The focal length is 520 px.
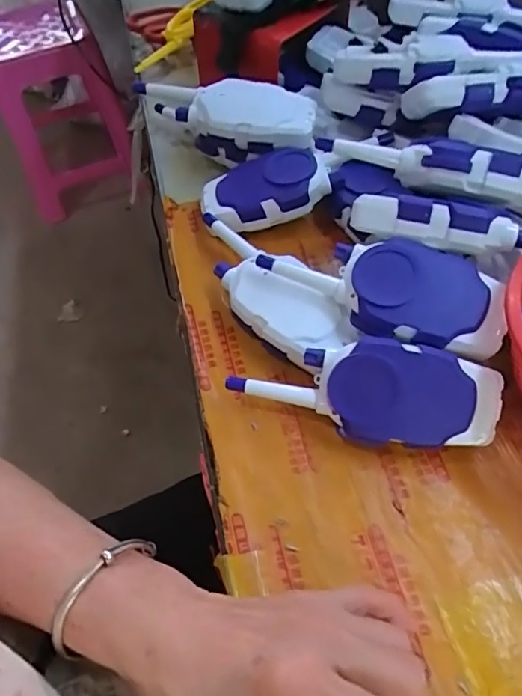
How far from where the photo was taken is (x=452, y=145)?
1.148ft

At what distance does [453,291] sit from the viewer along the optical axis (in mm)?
329

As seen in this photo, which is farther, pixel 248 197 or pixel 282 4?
pixel 282 4

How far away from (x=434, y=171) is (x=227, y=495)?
25.5 cm

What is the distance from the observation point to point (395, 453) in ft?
1.11

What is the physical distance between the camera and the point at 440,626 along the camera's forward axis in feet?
0.92

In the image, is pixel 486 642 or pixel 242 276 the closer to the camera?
pixel 486 642

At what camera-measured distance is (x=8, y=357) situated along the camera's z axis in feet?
4.07

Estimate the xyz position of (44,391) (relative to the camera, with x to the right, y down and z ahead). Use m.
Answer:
(-0.511, 0.103, 1.219)

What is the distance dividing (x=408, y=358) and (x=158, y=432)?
95.9 centimetres

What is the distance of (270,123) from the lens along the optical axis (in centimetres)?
43.7

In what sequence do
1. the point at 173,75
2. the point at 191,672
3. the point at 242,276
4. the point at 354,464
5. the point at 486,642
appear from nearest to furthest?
the point at 191,672
the point at 486,642
the point at 354,464
the point at 242,276
the point at 173,75

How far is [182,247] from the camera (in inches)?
18.30

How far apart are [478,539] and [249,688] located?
170mm

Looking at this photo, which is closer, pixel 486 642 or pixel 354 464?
pixel 486 642

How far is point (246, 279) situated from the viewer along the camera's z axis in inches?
15.06

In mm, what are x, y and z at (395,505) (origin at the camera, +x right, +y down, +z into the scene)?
(83, 97, 319)

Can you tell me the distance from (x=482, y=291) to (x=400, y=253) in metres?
0.06

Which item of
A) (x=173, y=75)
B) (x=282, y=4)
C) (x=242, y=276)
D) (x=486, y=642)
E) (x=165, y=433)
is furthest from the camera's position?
(x=165, y=433)

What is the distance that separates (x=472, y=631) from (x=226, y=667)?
0.15 meters

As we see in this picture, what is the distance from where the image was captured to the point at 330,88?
17.97 inches

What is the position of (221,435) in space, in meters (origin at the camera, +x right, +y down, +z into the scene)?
(-0.026, 0.057, 0.339)
